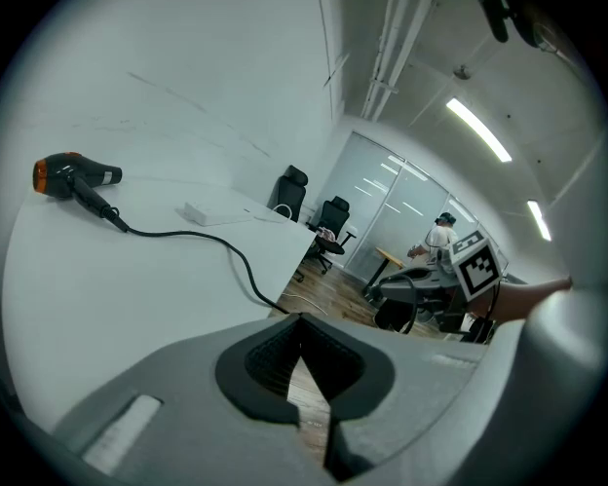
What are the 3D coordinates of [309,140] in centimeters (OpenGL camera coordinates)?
(6.5, 121.5, -153.5)

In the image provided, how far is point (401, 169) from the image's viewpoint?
7.283 feet

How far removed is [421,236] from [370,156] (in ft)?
5.854

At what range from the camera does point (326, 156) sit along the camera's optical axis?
239.4 centimetres

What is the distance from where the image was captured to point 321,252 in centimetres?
247.1

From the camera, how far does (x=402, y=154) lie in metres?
2.135

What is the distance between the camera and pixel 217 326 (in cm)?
13.2

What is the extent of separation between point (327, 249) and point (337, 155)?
1.703 m

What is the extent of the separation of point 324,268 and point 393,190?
1.867 meters

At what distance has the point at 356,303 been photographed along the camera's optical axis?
6.482 feet

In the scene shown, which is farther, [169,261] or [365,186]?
[365,186]

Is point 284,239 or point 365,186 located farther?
point 365,186

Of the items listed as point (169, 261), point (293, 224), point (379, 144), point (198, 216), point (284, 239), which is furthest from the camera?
point (379, 144)

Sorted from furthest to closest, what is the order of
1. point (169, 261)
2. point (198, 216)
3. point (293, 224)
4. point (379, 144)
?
point (379, 144) > point (293, 224) > point (198, 216) > point (169, 261)

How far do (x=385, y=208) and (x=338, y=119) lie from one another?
1.812 meters

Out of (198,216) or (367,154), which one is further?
(367,154)

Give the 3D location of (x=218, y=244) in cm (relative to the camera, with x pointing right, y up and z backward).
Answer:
(-16.9, -0.4, -26.8)

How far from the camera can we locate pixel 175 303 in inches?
4.91

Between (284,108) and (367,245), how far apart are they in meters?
2.501

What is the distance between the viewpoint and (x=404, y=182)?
2267 millimetres

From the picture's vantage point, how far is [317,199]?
263.4 centimetres

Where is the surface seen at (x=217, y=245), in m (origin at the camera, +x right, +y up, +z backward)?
(-0.168, -0.006, -0.263)

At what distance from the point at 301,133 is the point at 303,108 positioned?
0.905 feet
